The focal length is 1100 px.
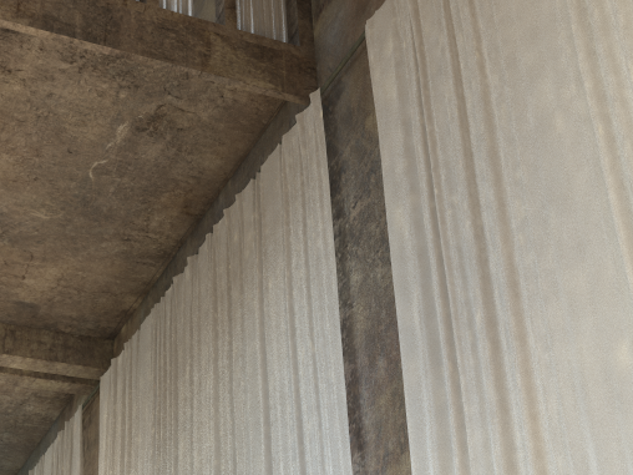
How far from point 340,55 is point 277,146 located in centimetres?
130

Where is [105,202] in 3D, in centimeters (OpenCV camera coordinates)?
(-274, -45, 1411)

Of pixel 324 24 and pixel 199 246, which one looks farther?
pixel 199 246

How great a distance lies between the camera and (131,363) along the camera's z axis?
15698 millimetres

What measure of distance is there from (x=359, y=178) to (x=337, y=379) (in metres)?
1.98

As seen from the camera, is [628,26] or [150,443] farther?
[150,443]

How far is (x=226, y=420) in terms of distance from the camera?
11977 millimetres

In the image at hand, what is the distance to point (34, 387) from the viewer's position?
1757 cm

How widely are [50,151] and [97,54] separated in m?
1.88

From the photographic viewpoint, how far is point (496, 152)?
26.9ft

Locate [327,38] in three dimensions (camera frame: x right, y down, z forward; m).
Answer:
(0.10, -2.12, 11.87)

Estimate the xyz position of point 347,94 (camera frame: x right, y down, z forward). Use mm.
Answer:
(299, -1432, 11138)

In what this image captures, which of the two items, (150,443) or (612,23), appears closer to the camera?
(612,23)

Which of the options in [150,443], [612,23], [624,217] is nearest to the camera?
[624,217]

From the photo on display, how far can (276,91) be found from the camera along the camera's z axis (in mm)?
11549

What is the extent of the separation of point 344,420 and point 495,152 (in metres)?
2.81

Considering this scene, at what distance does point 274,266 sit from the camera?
11542mm

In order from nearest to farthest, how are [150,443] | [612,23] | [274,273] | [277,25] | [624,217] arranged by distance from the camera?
1. [624,217]
2. [612,23]
3. [274,273]
4. [277,25]
5. [150,443]

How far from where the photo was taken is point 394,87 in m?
9.83

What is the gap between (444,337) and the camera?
8.22 m

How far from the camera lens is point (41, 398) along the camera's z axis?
1930 cm

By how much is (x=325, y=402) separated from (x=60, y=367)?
827cm

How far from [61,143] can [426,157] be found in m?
5.61
